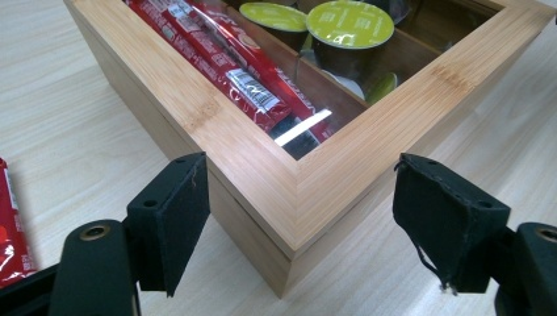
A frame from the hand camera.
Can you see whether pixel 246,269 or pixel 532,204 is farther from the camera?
pixel 532,204
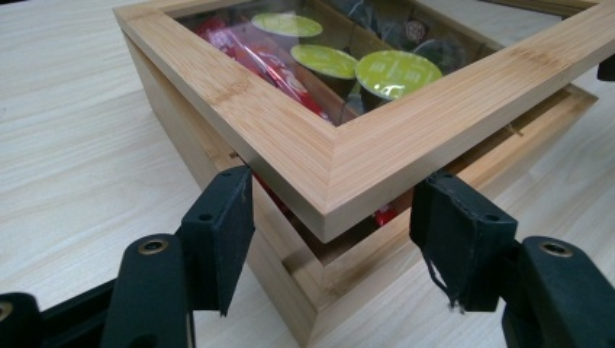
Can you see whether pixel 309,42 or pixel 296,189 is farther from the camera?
pixel 309,42
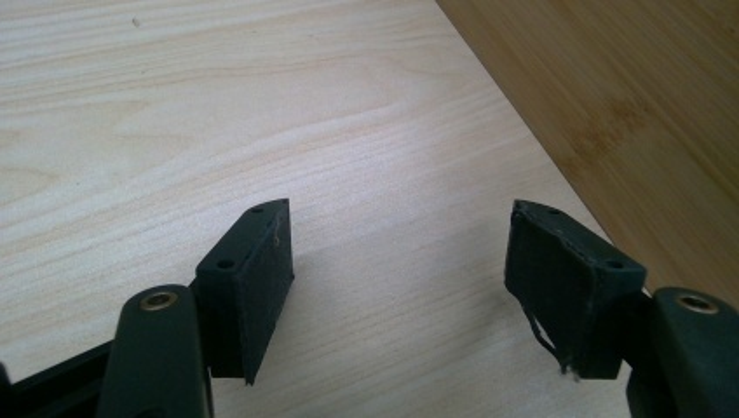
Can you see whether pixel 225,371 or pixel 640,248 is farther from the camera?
pixel 640,248
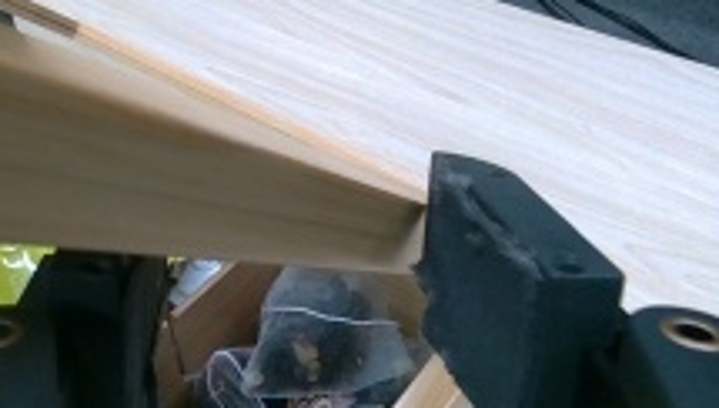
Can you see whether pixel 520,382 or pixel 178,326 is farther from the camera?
pixel 178,326
